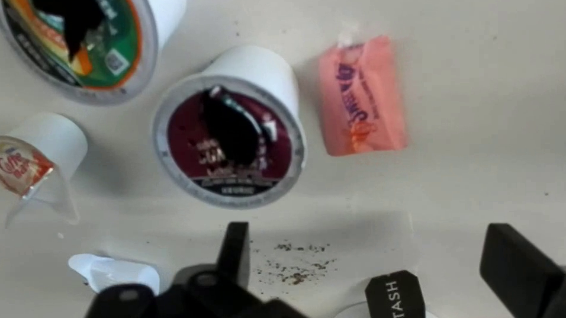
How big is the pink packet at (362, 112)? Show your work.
Actual size ≈ 4.3 cm
Opposite edges: (354, 45), (367, 152)
Apparent size = √((367 − 354)² + (152 − 45)²) = 108 px
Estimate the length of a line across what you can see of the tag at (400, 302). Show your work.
Actual size ≈ 2.8 cm
Opposite edges: (368, 310), (422, 297)
Apparent size = √((422 − 368)² + (310 − 297)²) = 56 px
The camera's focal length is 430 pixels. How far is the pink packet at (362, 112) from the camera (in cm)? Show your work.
Depth = focal length × actual size / apparent size = 430 × 4.3 / 108 = 17.1 cm
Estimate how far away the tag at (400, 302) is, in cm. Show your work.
Depth = focal length × actual size / apparent size = 430 × 2.8 / 56 = 21.5 cm
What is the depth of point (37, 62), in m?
0.130
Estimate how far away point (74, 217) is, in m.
0.194
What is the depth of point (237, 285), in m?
0.116
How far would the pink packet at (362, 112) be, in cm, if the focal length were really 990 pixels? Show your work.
Depth = focal length × actual size / apparent size = 990 × 4.3 / 108 = 39.4 cm
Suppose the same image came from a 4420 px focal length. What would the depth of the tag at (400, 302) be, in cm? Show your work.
Depth = focal length × actual size / apparent size = 4420 × 2.8 / 56 = 221.0 cm
